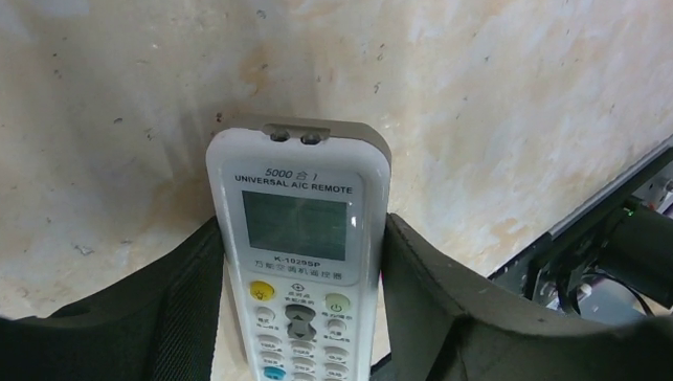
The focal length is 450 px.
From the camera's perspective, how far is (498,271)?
32.5 centimetres

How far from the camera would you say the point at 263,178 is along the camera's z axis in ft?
0.388

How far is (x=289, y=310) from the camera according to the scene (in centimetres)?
15.0

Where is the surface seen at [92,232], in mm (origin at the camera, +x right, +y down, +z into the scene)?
(-69, 12, 124)

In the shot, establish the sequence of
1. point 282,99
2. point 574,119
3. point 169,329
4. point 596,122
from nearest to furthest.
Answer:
1. point 169,329
2. point 282,99
3. point 574,119
4. point 596,122

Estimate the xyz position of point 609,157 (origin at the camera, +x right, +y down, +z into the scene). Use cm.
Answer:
(19.9, -2.5, 34.2)

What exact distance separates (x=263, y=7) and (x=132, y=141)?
5.1 cm

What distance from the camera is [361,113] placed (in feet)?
0.541

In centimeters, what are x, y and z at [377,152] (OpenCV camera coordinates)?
(1.0, -1.0, 11.5)

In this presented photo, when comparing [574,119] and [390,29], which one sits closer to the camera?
[390,29]

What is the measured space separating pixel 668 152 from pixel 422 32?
36.0 cm

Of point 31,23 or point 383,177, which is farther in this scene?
point 383,177

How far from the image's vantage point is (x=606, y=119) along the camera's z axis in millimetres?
304

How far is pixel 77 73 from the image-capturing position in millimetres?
101

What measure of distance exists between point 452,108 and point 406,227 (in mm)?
81

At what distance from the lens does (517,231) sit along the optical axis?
308 millimetres

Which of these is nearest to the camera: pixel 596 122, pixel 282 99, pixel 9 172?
pixel 9 172

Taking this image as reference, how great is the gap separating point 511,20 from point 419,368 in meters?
0.151

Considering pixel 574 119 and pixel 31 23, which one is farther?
pixel 574 119

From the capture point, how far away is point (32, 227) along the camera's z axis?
0.371 feet

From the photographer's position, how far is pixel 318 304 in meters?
0.146

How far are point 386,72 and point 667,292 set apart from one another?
31.3cm

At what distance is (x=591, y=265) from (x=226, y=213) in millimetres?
360
